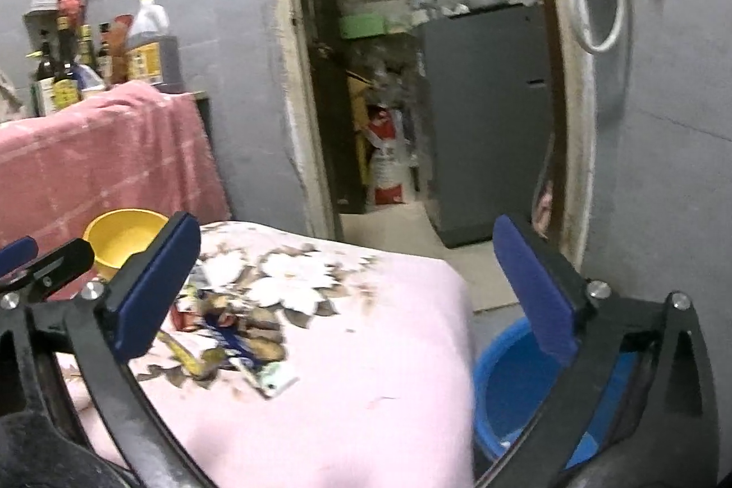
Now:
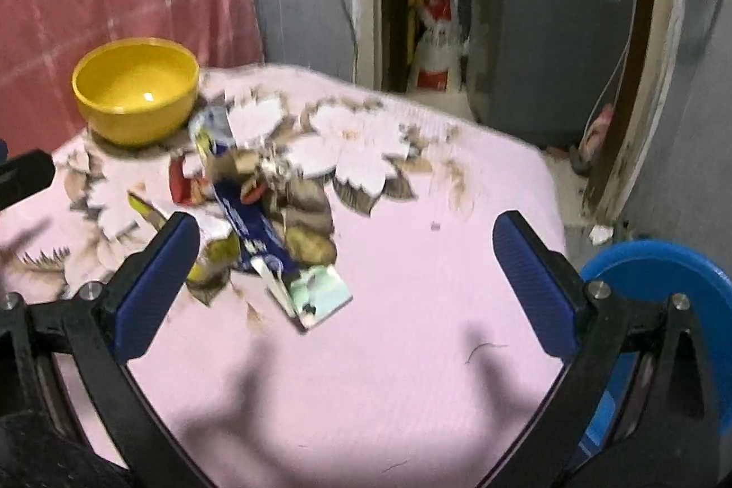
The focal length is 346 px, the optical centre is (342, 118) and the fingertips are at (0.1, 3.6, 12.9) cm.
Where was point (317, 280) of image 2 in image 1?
[274, 370]
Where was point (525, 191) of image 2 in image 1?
[426, 297]
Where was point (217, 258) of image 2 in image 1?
[210, 360]
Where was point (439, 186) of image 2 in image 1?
[355, 304]
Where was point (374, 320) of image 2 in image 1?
[313, 388]
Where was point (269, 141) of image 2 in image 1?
[235, 285]
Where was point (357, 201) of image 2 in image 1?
[298, 320]
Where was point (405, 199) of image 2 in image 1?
[331, 315]
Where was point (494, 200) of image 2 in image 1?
[397, 308]
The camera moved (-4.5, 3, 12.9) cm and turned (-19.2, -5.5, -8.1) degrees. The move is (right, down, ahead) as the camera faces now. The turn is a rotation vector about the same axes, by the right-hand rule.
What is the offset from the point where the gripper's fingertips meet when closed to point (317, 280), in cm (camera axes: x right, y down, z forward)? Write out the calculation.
In image 1: (274, 370)
Lens distortion: too large to triangulate
Depth ≈ 19.0 cm
Right of the camera ≈ -1.5 cm
Down from the camera ≈ 9.6 cm
From the fingertips = (right, down, depth) - fingertips = (-1.5, 9.6, 19.0) - (0.1, 3.6, 12.9) = (-1.6, 6.0, 6.1) cm
Between the fingers? no
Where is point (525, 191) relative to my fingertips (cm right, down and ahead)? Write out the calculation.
In image 1: (426, 297)
Lens distortion: too large to triangulate
Depth ≈ 24.9 cm
Right of the camera ≈ 15.0 cm
Down from the camera ≈ 6.0 cm
From the fingertips = (right, down, depth) - fingertips = (15.0, 6.0, 24.9) - (0.1, 3.6, 12.9) = (14.9, 2.4, 12.0) cm
Between the fingers? no
